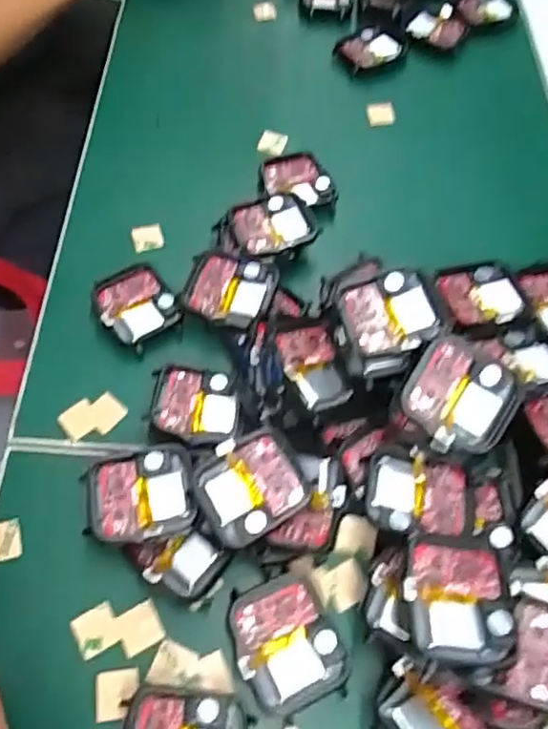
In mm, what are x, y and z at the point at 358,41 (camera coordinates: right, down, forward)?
(59, -224, 443)

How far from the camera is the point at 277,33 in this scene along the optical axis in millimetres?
466

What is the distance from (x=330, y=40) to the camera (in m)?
0.45

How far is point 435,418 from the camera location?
0.28 m

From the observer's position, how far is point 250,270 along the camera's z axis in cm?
33.0

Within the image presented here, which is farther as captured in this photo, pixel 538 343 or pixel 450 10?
pixel 450 10

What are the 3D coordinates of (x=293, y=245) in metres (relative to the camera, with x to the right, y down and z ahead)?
(0.010, -0.063, 0.346)

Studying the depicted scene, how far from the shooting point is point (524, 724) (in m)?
0.24

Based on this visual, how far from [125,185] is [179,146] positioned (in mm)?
52

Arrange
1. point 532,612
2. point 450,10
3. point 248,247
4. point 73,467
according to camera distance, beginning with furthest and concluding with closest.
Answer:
point 450,10 → point 248,247 → point 73,467 → point 532,612

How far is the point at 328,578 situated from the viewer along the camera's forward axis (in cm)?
28.7

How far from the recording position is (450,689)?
0.26m

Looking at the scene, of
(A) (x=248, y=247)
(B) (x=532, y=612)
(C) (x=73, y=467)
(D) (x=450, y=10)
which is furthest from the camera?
(D) (x=450, y=10)

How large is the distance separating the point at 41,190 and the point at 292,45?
24.6 cm

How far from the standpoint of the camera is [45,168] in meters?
0.56

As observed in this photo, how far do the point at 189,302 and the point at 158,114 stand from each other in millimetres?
232

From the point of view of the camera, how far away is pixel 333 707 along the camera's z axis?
0.27 metres

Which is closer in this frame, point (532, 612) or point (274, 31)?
point (532, 612)

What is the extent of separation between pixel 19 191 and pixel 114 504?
1.226ft

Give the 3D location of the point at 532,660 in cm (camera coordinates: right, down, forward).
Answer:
(8.7, 9.9, 24.6)

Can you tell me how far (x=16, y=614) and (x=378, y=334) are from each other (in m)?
0.19

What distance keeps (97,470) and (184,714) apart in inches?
3.74

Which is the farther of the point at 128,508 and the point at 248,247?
the point at 248,247
